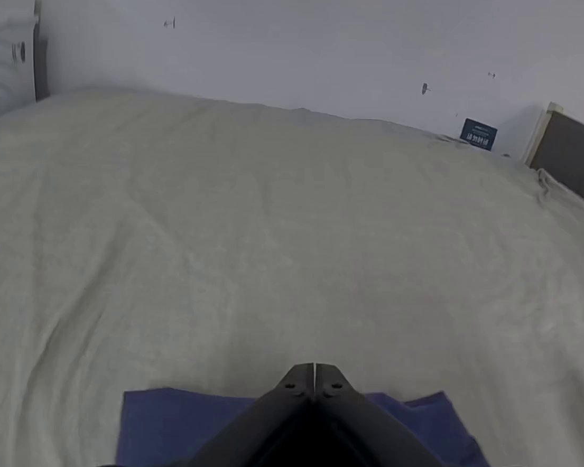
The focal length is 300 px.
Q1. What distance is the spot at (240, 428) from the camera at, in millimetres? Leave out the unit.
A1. 69

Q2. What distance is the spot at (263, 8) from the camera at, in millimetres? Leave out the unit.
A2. 840

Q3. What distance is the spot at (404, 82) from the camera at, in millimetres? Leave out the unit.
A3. 971

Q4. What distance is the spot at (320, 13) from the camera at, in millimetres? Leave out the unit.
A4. 846

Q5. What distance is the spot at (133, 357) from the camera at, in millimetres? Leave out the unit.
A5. 205

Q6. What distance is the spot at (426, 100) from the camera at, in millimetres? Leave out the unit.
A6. 1002

